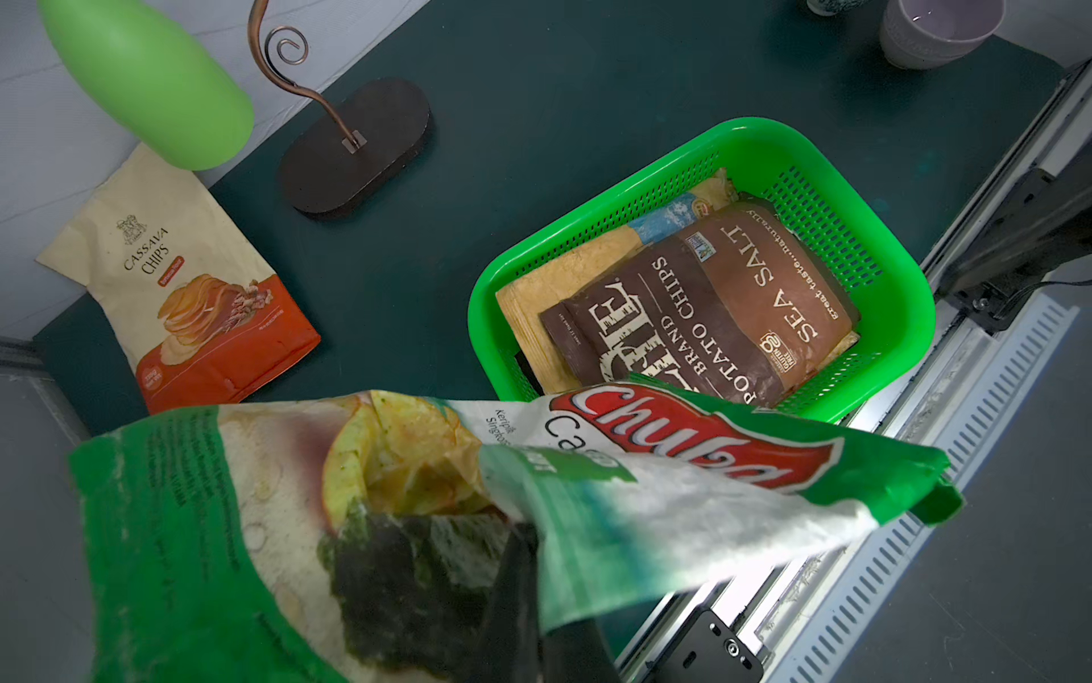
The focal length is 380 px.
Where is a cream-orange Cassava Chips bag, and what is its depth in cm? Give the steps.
Position in the image: (210, 323)
Edge pixels: (98, 188), (250, 393)
Size in pixels = sqrt((250 - 98)^2 + (393 - 188)^2) = 255 px
Physical size: about 27.4 cm
Depth = focal length * physical size / size in pixels = 380 * 27.4 / 255 = 40.8 cm
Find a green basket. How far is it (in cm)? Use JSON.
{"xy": [775, 164], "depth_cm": 39.0}
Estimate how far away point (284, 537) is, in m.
0.109
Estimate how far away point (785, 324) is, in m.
0.328
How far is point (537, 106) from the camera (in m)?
0.504
